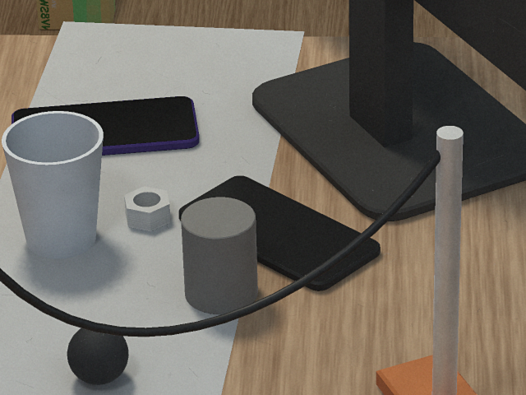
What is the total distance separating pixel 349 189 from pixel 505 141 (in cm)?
13.8

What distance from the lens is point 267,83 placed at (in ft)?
6.41

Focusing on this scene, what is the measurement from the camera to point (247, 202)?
1.81m

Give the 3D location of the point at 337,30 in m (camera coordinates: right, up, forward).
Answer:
(0.101, 0.228, 3.280)

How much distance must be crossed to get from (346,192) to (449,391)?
282 mm

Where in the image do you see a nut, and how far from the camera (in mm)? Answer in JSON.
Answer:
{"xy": [147, 208], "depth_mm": 1790}

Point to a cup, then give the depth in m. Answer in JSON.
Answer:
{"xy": [56, 180], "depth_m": 1.720}

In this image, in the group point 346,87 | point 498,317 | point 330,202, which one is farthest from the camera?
point 346,87

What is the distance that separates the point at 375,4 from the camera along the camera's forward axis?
5.944ft

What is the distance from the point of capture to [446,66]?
77.50 inches

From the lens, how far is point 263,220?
5.871 ft

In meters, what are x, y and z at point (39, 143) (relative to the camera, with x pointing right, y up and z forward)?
(-0.165, 0.040, 1.776)

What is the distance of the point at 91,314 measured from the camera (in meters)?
1.71

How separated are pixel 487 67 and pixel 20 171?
1.487 ft

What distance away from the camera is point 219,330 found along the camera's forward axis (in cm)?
169.0

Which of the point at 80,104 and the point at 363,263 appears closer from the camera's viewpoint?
the point at 363,263

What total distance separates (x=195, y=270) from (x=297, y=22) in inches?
64.46

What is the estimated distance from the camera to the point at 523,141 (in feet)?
6.13

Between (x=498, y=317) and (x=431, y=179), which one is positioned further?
(x=431, y=179)
